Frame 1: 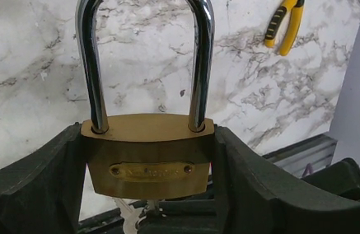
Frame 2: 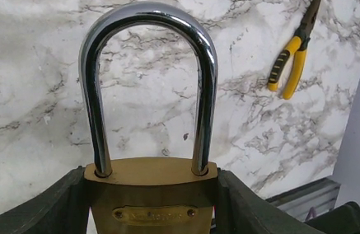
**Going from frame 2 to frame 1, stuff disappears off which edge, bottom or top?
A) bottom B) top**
B

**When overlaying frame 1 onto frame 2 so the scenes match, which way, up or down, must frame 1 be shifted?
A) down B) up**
A

